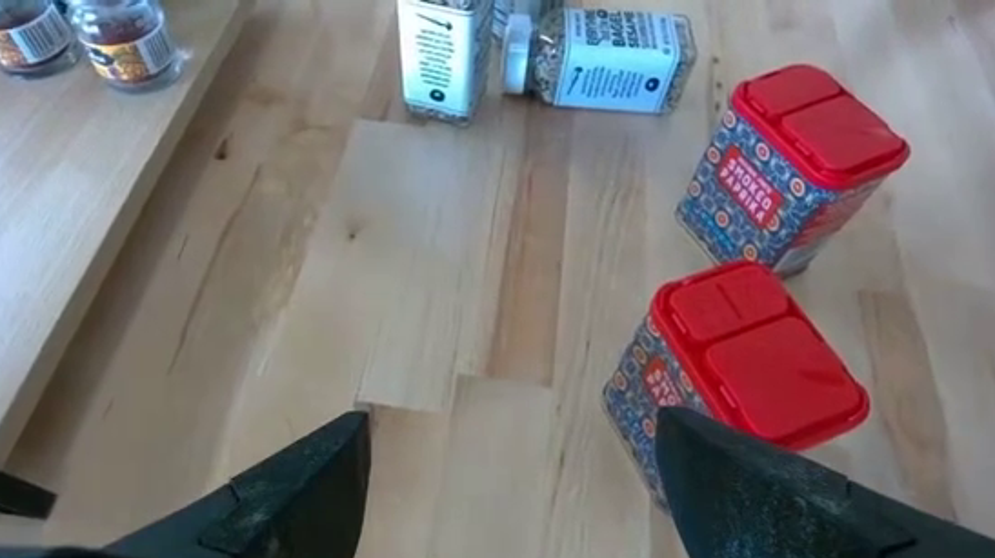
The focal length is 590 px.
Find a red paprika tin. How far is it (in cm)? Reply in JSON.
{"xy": [803, 153], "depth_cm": 23.7}
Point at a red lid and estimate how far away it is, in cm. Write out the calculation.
Position in the image: (839, 144)
Edges: (764, 75), (875, 177)
Size in the image = √((875 - 764)² + (177 - 75)²) = 151 px
Actual size ≈ 6.4 cm
Depth = focal length × actual size / size in the image = 590 × 6.4 / 151 = 25.0 cm
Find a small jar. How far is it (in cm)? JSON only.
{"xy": [124, 35], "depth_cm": 27.8}
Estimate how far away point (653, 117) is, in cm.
36.3
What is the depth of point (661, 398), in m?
0.218
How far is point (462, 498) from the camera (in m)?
0.247
